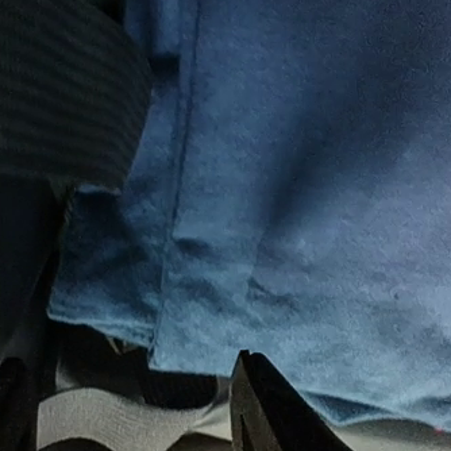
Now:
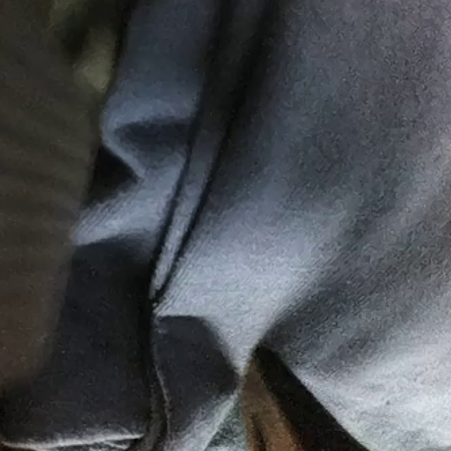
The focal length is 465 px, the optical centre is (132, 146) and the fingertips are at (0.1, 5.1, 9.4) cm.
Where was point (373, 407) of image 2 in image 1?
[383, 300]
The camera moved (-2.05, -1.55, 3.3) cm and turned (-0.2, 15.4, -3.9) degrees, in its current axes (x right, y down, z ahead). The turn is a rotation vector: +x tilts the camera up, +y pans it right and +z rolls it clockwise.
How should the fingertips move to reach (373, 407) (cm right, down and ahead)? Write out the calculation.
Same point in image 1: (383, 300)
Lens distortion: too large to triangulate
Depth by eye ≈ 7.8 cm
Right of the camera ≈ 5.0 cm
Down from the camera ≈ 5.4 cm
Offset = (right, down, depth) - fingertips = (5.0, 5.4, 7.8) - (0.1, 5.1, 9.4) = (4.9, 0.3, -1.6) cm
Would closing now pinch that exact spot? maybe
